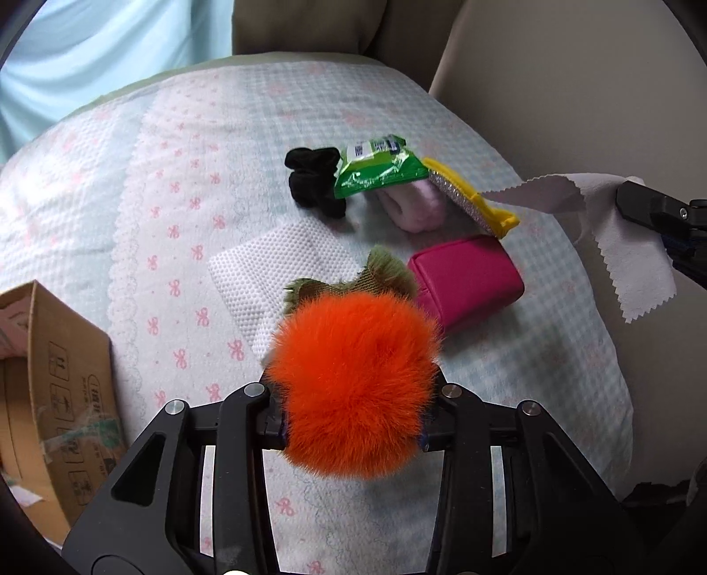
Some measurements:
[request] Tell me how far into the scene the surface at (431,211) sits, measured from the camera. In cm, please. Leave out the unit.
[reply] 23.9
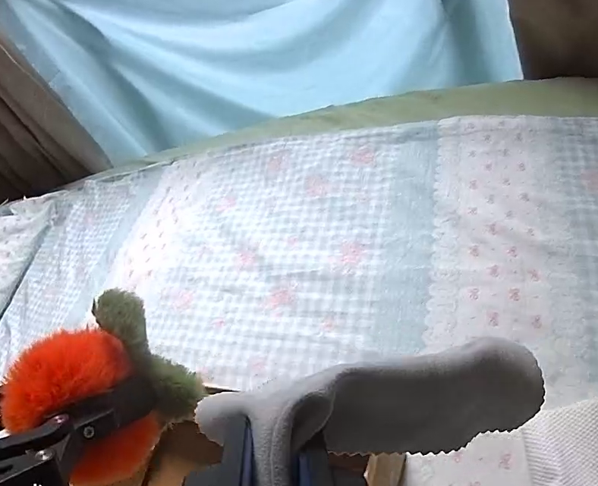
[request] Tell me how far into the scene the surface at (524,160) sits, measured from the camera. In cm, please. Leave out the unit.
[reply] 59.6
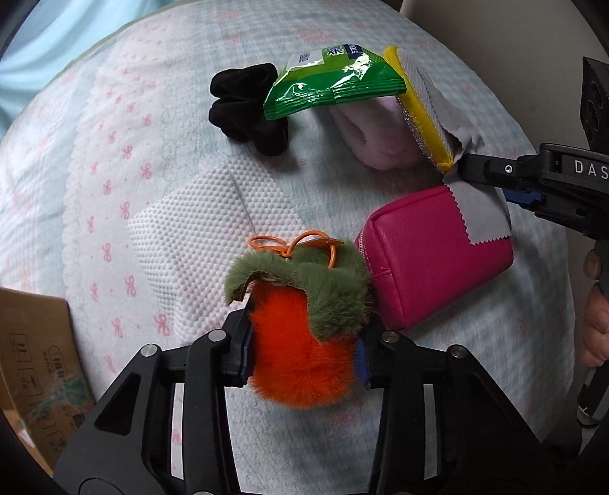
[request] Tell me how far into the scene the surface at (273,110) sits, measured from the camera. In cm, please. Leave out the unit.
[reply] 11.6
